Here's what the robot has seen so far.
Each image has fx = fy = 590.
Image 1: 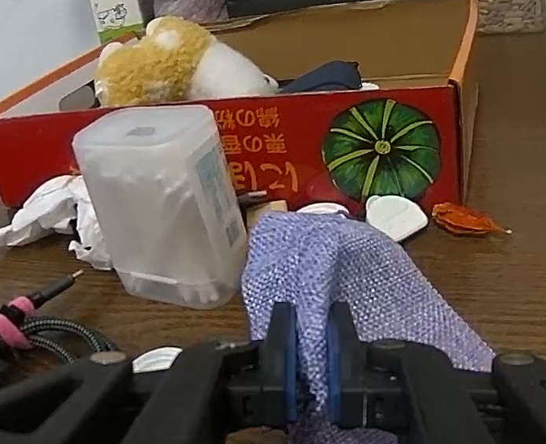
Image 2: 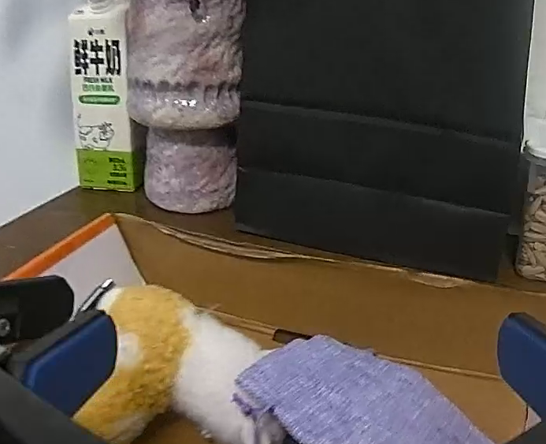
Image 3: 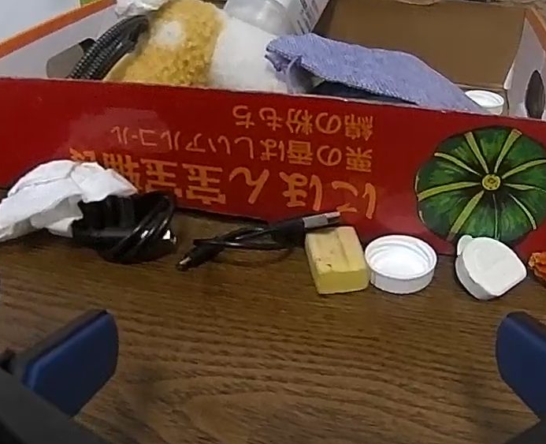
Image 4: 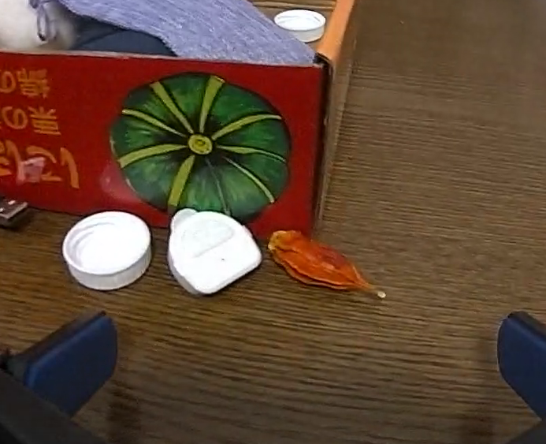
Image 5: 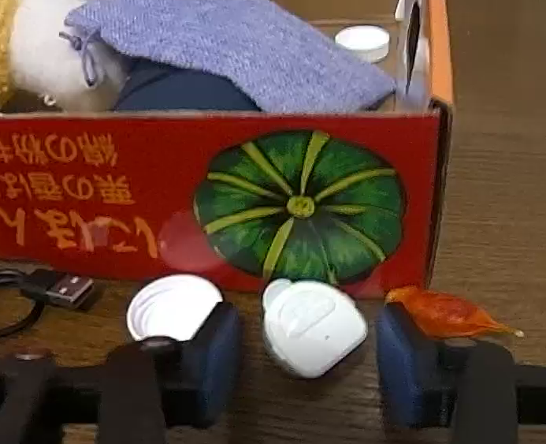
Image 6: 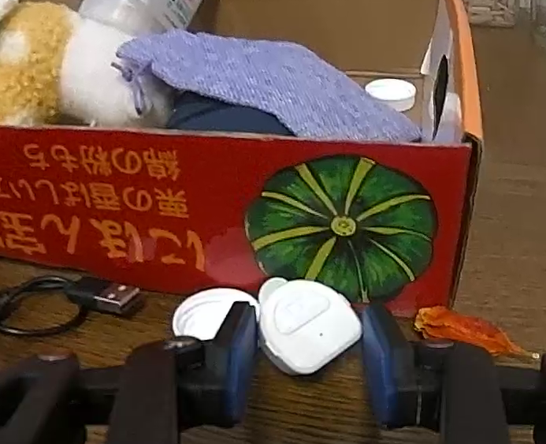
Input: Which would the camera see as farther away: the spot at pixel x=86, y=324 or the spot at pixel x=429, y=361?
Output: The spot at pixel x=86, y=324.
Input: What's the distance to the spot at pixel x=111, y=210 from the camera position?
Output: About 7.7 inches.
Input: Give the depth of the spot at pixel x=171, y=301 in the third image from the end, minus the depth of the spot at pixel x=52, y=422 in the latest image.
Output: 4.4 inches.
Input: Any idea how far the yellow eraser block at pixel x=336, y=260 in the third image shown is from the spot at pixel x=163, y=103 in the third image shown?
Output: About 3.9 inches.
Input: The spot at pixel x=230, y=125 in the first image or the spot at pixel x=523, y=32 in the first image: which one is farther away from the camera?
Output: The spot at pixel x=523, y=32 in the first image.
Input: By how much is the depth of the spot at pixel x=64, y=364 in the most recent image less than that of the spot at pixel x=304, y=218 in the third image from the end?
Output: 4.2 inches.
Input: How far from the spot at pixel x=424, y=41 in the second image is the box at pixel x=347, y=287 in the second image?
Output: About 8.2 inches.
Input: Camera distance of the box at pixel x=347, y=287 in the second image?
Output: About 14.9 inches.
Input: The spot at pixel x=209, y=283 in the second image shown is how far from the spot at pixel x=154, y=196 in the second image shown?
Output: About 8.8 inches.
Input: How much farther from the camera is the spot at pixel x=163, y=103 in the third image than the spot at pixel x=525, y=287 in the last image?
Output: 1.7 inches.
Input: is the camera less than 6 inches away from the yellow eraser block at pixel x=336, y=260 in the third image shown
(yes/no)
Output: No.
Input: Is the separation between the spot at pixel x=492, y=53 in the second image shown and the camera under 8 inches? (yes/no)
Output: No.
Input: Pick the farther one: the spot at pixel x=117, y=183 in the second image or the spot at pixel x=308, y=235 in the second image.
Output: The spot at pixel x=117, y=183 in the second image.
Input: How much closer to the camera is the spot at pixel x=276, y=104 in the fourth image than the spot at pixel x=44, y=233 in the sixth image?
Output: 1.8 inches.
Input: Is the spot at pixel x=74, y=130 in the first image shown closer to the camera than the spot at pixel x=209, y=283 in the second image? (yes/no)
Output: Yes.
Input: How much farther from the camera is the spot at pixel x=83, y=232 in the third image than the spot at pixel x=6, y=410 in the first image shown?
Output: 7.1 inches.
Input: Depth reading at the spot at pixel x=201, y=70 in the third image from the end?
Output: About 6.4 inches.
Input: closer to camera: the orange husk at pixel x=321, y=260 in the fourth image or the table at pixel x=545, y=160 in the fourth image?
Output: The orange husk.
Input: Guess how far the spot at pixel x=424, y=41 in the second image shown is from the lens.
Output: About 17.4 inches.
